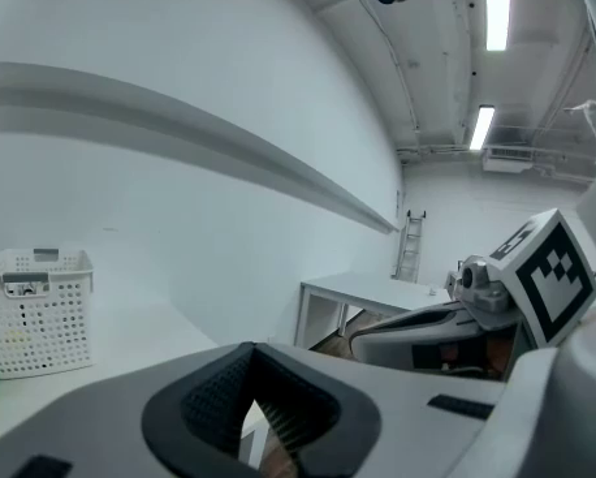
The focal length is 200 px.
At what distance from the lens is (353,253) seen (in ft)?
7.37

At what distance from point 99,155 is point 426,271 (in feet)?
16.45

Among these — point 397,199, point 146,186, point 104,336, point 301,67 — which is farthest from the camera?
point 397,199

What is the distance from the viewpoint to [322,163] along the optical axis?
1.23 metres

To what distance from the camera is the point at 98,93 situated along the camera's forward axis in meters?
0.32

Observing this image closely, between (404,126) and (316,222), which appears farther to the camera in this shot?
(404,126)

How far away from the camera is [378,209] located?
2490mm

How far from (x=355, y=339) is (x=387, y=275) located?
4.38 m

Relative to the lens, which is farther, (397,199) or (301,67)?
(397,199)

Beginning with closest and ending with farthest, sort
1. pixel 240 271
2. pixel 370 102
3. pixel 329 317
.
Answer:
pixel 240 271, pixel 329 317, pixel 370 102

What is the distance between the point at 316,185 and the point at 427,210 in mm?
3790

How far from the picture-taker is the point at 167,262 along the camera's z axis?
62.8cm

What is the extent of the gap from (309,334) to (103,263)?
5.021ft

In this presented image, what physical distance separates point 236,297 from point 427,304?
113.5cm

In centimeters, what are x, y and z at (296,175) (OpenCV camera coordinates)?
(-0.5, -41.7, 126.8)

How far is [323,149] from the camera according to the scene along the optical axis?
4.099ft

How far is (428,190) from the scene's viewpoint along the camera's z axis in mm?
4131

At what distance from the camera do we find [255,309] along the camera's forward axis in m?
1.04

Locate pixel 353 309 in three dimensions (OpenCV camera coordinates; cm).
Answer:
(73.1, 89.2, 247.5)

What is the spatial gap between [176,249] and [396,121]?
3.73m

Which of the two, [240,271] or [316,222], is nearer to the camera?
[240,271]

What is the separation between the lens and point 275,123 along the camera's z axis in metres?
0.86

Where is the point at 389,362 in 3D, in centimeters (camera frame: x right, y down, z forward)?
(8.1, 10.1, 14.7)
